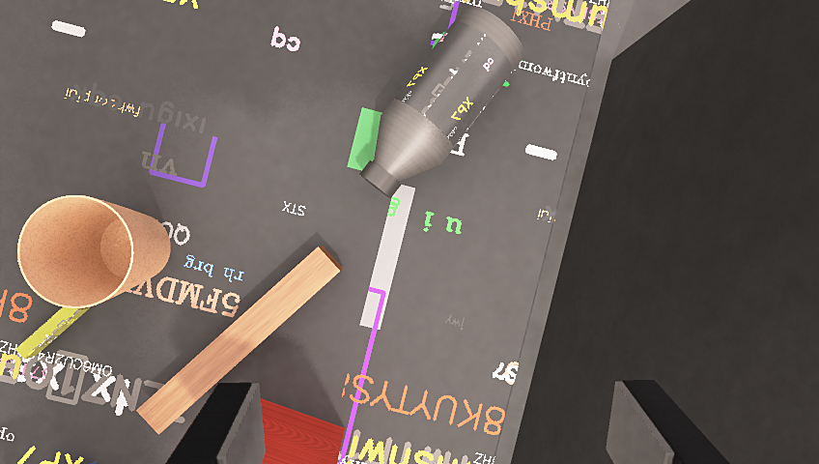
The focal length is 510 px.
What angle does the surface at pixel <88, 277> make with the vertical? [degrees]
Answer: 7 degrees
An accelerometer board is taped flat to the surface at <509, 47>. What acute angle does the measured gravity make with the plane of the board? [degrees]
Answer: 54 degrees
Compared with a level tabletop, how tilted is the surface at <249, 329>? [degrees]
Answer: 0 degrees
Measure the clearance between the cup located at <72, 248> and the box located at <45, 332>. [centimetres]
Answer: 2.9 centimetres
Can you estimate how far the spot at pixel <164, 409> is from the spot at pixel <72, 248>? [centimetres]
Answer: 13.7 centimetres
